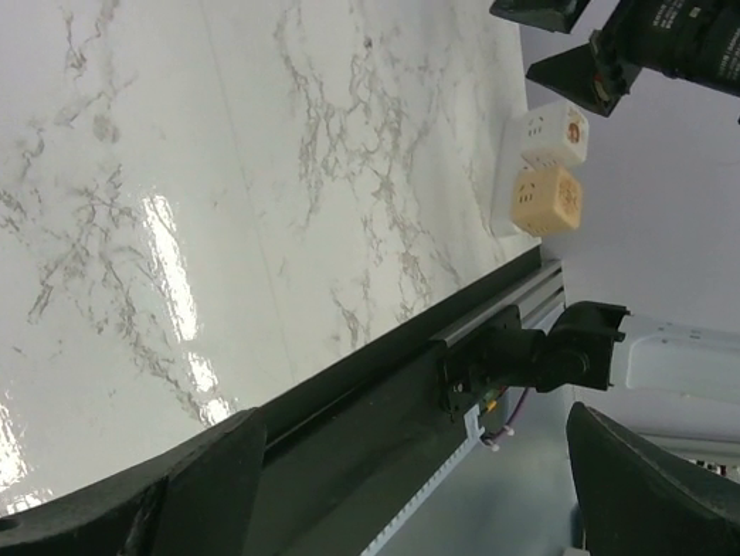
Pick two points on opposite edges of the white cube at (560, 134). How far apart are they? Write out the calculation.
Physical size ≈ 7.7 cm
Edges: (520, 136), (588, 133)
Size in pixels = sqrt((588 - 520)^2 + (136 - 133)^2) = 68 px
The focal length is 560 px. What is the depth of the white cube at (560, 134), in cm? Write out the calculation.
Depth = focal length * physical size / size in pixels = 560 * 7.7 / 68 = 63.4 cm
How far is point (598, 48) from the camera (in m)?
0.41
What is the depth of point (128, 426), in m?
0.28
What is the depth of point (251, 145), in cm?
34.0
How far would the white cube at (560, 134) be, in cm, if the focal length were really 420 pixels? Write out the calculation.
Depth = focal length * physical size / size in pixels = 420 * 7.7 / 68 = 47.6 cm
